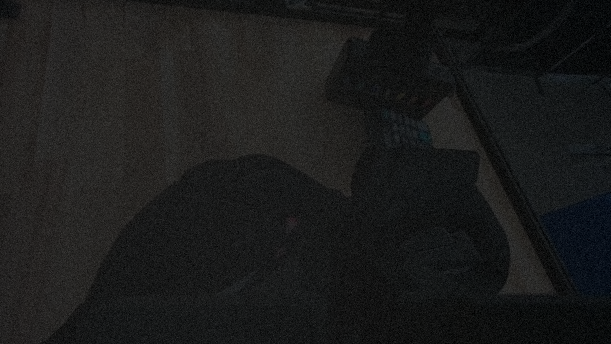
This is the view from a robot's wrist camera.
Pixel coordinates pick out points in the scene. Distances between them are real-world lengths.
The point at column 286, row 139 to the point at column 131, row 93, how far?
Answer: about 8.3in
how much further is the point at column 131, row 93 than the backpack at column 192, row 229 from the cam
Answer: about 2.5in
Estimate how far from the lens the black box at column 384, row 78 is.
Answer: about 18.0in
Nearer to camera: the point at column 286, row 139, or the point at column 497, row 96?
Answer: the point at column 286, row 139
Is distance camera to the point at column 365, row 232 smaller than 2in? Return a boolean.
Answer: false
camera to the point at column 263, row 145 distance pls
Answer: about 16.9in
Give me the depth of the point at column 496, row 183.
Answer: about 21.5in
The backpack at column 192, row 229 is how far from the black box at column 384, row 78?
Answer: about 13.2in
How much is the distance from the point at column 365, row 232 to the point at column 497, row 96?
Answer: about 105.8in
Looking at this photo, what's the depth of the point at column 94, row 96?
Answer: about 15.1in
